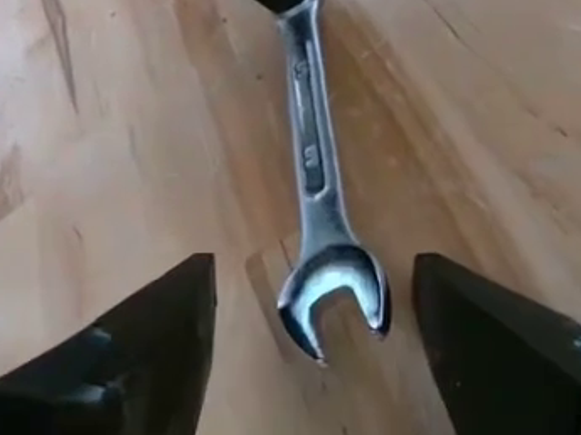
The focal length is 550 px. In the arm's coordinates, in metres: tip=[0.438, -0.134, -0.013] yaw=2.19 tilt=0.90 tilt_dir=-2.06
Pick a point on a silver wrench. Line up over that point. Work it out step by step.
Silver wrench: pixel (310, 128)
Going straight down, the gripper lands at: (338, 286)
Gap right in the picture ≈ -0.006 m
Gap up in the picture ≈ 0.038 m
Picture right, in the arm's axes = (cos(yaw), sin(yaw)) = (cos(2.19), sin(2.19)) = (-0.580, 0.814)
Picture up, in the arm's axes = (-sin(yaw), cos(yaw)) = (-0.814, -0.580)
Move = gap right * picture right + gap up * picture up = -0.006 * (-0.580, 0.814) + 0.038 * (-0.814, -0.580) = (-0.027, -0.027) m
Target = tip + move = (0.438, -0.134) + (-0.027, -0.027) = (0.411, -0.161) m
Length of the move = sqrt((-0.027)^2 + (-0.027)^2) = 0.038 m
Lined up before the move (within 0.02 m)? 0.038 >= 0.02, so no
